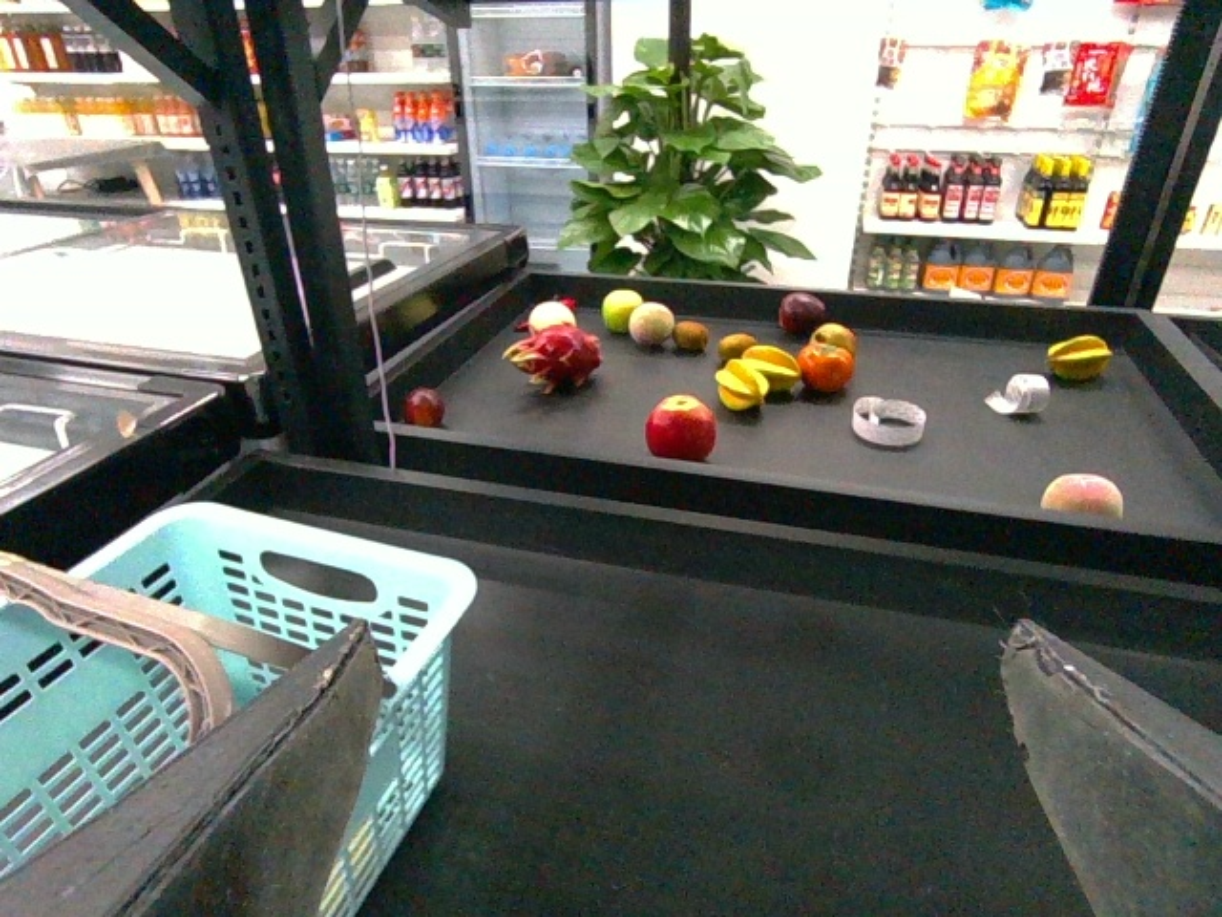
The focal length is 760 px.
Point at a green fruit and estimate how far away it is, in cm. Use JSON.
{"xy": [621, 304], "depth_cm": 140.0}
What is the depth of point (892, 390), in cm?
117.7
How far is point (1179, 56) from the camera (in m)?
1.338
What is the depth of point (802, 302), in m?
1.359
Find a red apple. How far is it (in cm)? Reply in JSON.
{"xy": [680, 428], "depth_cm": 98.0}
